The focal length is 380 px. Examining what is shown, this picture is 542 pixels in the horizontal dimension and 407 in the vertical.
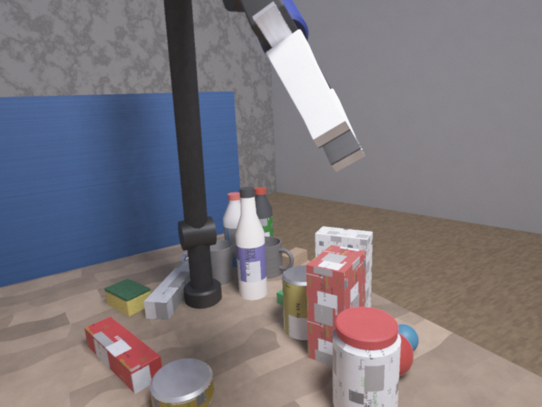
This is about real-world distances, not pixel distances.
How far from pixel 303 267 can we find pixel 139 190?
605 mm

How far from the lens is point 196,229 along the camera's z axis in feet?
2.397

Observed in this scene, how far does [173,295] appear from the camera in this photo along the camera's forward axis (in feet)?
2.467

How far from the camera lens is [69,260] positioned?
1005mm

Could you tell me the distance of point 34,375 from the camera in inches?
23.26

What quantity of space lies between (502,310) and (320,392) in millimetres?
2078

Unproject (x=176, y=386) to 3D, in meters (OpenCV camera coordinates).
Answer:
(-0.126, 0.243, 0.504)

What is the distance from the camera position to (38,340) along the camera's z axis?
0.683 meters

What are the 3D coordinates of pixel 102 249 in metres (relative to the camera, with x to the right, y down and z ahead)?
(-0.465, 0.126, 1.046)

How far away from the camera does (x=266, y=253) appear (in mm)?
863

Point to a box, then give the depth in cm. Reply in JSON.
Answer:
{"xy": [123, 353], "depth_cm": 57.2}

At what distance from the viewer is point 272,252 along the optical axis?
866 mm

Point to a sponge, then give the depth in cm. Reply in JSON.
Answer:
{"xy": [127, 296], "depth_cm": 74.4}

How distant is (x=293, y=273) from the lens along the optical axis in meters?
0.650

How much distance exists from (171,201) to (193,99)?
524mm

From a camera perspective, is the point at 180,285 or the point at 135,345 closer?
the point at 135,345

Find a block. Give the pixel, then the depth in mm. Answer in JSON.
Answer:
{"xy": [298, 257], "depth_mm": 934}

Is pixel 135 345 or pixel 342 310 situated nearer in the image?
pixel 342 310

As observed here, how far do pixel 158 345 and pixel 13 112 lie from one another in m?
0.651

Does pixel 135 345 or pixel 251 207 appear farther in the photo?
pixel 251 207
